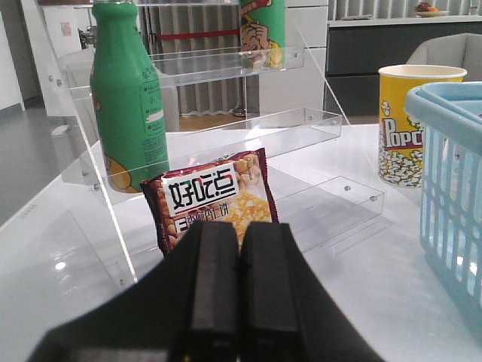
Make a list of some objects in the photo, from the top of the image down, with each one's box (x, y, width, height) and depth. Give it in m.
- green bottle: [90, 0, 78, 192]; 0.350 m
- green bottle: [239, 0, 46, 68]; 0.533 m
- beige chair: [407, 33, 75, 48]; 1.681 m
- yellow paper cup: [378, 65, 89, 122]; 0.568 m
- light blue plastic basket: [405, 82, 77, 257]; 0.295 m
- brown snack packet: [141, 149, 137, 105]; 0.388 m

